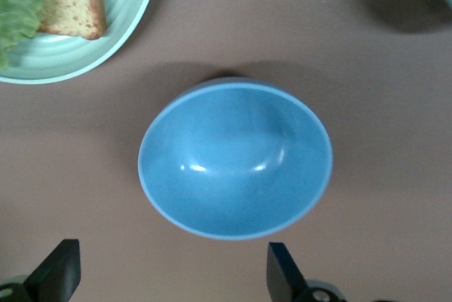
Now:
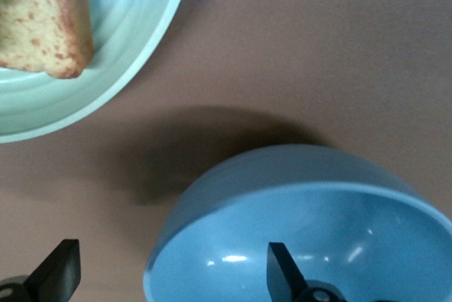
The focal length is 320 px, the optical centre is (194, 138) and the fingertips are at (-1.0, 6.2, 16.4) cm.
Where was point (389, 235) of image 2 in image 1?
[299, 143]
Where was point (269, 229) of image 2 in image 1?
[223, 141]
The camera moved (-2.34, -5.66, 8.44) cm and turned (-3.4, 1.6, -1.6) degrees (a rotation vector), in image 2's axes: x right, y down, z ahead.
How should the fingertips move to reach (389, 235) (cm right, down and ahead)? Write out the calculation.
In image 1: (299, 143)
Lens distortion: small
Corrected for the turn = (299, 143) rotated by (3.4, -1.6, 1.6) degrees = (289, 127)
Parallax in y = 127 - 235 = -108 px
Pixels from centre = 127 - 138 = -11 px
Depth = (focal length · move down - pixels from centre · move ahead) / parallax = (320 · (-5.66) - (-11) · 8.44) / (-108) = (-1811.2 - (-92.84)) / (-108) = -1718.36 / (-108) = 15.9 cm
Right of the camera ≈ 9.9 cm
Down from the camera ≈ 4.9 cm
From the fingertips = (right, down, depth) - fingertips = (9.9, 4.9, 15.9) - (-1.0, 6.2, 16.4) = (10.9, -1.3, -0.5) cm
Would the fingertips close on that exact spot? no
